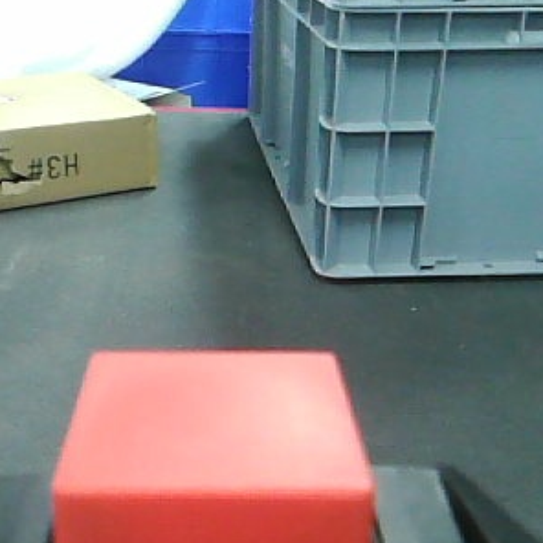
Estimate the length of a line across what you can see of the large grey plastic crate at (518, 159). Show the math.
True size ≈ 22.9 cm
Edge pixels: (514, 273), (525, 9)
Size in pixels = √((525 − 514)² + (273 − 9)²) = 264 px
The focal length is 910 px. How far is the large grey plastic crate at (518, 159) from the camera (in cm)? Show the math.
Distance = focal length × true size ÷ size in pixels = 910 × 22.9 ÷ 264 = 78.9 cm
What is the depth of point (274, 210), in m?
0.991
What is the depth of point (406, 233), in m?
0.803
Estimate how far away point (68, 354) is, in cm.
70.5
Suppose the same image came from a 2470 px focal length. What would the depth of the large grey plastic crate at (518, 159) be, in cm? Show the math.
Distance = focal length × true size ÷ size in pixels = 2470 × 22.9 ÷ 264 = 214.3 cm
